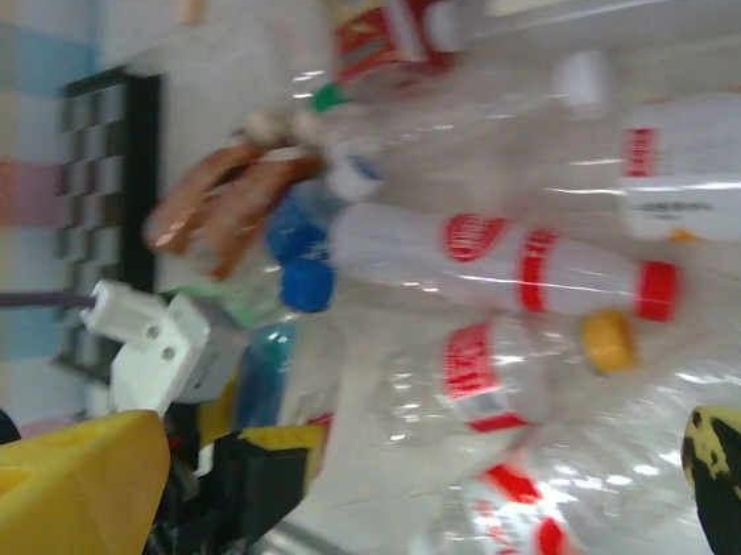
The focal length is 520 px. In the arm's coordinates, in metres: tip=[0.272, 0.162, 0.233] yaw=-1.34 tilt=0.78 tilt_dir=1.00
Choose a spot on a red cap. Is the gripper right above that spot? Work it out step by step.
Red cap: at (657, 292)
Where the gripper would land: (662, 329)
Error right in the picture ~ 0.005 m
Error up in the picture ~ 0.019 m
Picture right, in the arm's axes = (cos(yaw), sin(yaw)) = (cos(-1.34), sin(-1.34)) = (0.229, -0.973)
Picture up, in the arm's axes = (-sin(yaw), cos(yaw)) = (0.973, 0.229)
Move = error right * picture right + error up * picture up = 0.005 * (0.229, -0.973) + 0.019 * (0.973, 0.229) = (0.020, -0.001) m
Goal = tip + move = (0.272, 0.162) + (0.020, -0.001) = (0.292, 0.161) m
Distance to move = sqrt(0.020**2 + (-0.001)**2) = 0.02002 m
Lined up (within 0.02 m)? 0.02002 >= 0.02, so no
